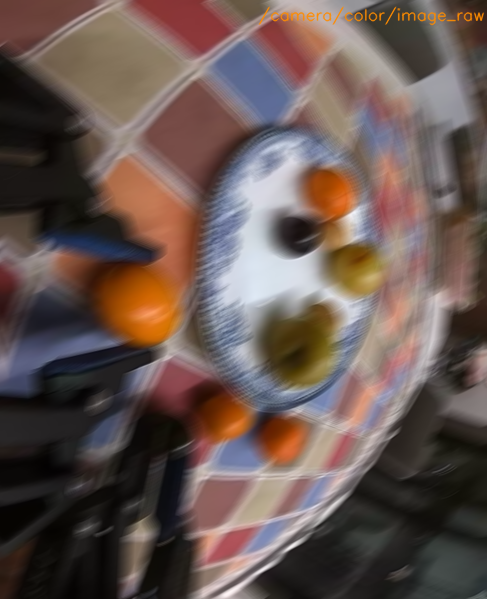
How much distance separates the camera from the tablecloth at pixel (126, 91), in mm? 107 mm
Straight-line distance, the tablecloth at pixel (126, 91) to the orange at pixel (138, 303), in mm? 112 mm
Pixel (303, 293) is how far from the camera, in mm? 217 mm
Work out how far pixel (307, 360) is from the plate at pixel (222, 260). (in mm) 79 mm
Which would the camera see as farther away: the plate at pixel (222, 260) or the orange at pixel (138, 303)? The plate
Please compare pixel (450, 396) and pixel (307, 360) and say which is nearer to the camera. Pixel (307, 360)
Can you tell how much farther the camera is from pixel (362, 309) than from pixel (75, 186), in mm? 216 mm
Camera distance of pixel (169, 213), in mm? 138 mm
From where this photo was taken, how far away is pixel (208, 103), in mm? 140 mm
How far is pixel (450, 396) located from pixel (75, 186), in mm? 2307 mm
